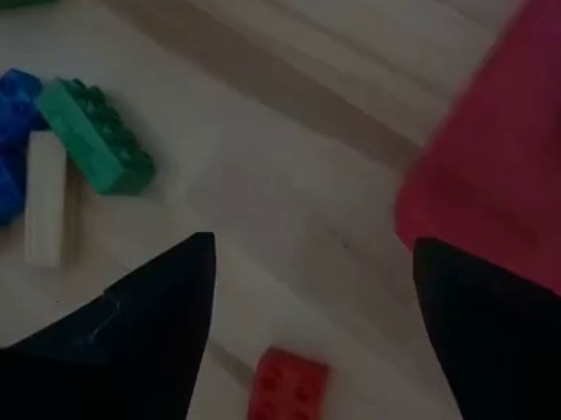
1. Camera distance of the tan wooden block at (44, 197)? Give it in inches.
Depth: 10.2 inches.
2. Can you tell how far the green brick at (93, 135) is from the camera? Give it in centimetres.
It's 23.4 centimetres away.
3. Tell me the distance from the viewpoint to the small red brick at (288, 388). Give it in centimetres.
The camera is 21.8 centimetres from the small red brick at (288, 388).
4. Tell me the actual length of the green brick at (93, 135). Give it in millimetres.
I'd say 70 millimetres.
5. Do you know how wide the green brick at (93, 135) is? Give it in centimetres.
3.3 centimetres
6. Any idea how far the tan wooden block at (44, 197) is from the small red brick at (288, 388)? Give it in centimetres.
16.2 centimetres
